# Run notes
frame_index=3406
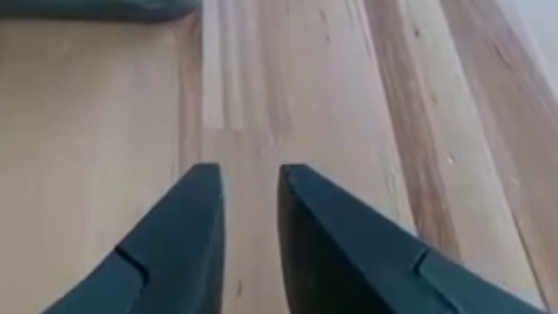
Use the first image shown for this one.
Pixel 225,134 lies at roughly 29.5 centimetres from the camera.
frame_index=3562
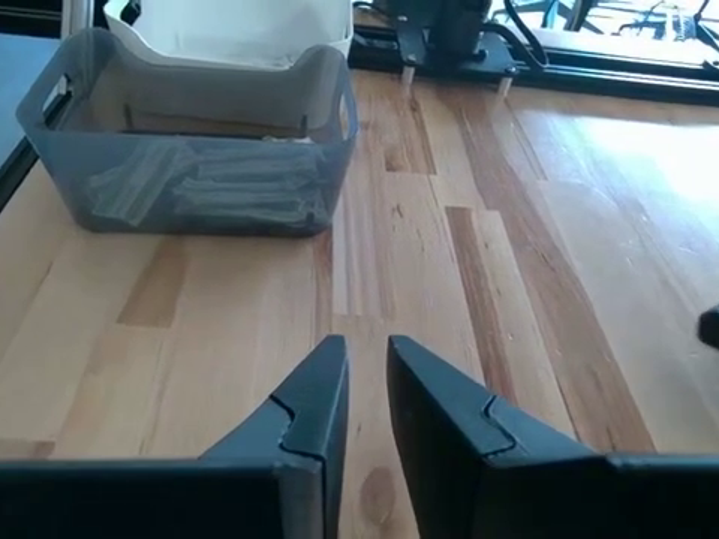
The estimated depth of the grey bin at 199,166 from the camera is 28.6 centimetres.
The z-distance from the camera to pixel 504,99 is 51.8 centimetres.
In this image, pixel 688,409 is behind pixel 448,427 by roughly 22.0 centimetres.
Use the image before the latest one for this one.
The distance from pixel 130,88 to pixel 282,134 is 7.1 centimetres.
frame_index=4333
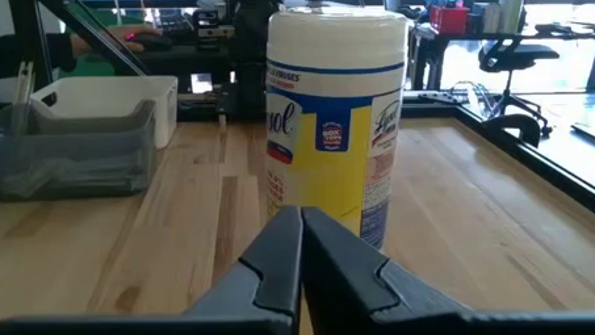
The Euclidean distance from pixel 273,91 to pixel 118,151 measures 23.5 centimetres.
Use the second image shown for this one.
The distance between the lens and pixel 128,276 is 29.1 centimetres.
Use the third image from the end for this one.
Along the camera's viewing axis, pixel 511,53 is 36.2 centimetres out.
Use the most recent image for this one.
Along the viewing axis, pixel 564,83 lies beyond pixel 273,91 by 338.7 centimetres.
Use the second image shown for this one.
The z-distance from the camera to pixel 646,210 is 41.9 centimetres.
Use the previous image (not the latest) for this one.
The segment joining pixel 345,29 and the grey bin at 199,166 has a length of 20.8 centimetres.
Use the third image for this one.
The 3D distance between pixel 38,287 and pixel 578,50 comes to 425.0 centimetres.
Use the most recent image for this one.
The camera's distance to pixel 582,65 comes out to 364.9 centimetres.
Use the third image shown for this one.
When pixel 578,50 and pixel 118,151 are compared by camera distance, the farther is pixel 578,50.
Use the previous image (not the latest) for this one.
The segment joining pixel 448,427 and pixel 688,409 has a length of 28.7 centimetres.
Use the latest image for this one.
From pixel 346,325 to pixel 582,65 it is 436.2 centimetres.
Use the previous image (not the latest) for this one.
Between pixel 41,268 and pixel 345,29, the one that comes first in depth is pixel 41,268.
